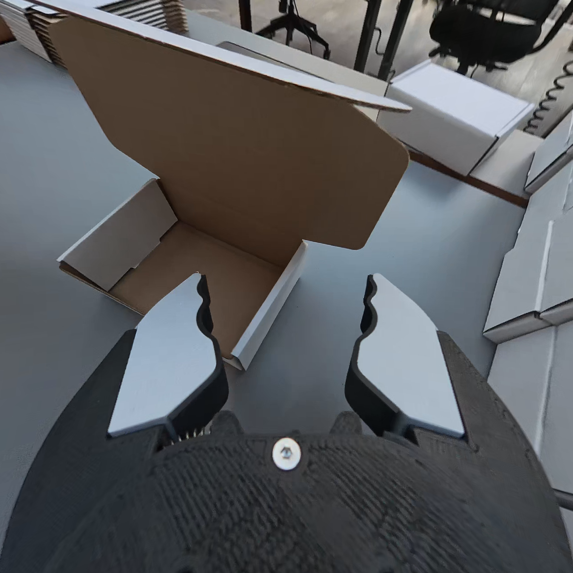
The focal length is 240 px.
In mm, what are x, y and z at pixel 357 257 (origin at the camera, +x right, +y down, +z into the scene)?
(76, -30, 255)

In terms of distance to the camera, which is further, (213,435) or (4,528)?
(4,528)

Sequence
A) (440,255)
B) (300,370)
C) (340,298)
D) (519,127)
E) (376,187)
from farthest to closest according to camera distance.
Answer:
(519,127), (440,255), (340,298), (300,370), (376,187)

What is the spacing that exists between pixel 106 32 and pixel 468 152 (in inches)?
14.48

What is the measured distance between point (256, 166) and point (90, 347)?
0.197 metres

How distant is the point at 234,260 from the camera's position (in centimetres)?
24.4

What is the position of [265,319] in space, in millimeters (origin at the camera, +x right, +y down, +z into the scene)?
(-16, 24, 177)

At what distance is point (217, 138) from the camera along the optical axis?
147 mm

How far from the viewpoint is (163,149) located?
0.589 ft

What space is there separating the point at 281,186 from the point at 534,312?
0.206 metres

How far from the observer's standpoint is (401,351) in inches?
3.07

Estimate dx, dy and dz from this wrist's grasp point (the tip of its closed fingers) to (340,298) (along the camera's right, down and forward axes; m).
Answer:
(0.052, 0.019, 0.088)

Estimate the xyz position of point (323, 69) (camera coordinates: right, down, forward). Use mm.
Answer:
(67, -400, 442)

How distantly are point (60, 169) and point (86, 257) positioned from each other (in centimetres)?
19.6

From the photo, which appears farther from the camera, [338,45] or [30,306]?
[338,45]

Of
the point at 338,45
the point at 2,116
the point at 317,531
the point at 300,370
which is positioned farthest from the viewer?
the point at 338,45

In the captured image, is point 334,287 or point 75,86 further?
point 75,86

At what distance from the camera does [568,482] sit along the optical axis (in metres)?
0.113

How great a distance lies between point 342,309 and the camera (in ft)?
0.745

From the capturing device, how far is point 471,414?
2.40 inches

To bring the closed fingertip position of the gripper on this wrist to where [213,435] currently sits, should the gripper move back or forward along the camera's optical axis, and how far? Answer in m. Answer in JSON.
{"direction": "back", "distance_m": 0.092}

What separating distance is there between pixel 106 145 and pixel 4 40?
40.6cm

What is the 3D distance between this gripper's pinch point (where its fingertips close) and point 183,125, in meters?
0.114

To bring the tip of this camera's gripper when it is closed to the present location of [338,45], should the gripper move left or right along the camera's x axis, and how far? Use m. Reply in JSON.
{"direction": "right", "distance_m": 0.465}

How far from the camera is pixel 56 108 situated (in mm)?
347

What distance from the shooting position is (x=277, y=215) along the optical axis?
179mm

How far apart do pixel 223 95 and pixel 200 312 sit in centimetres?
11.1
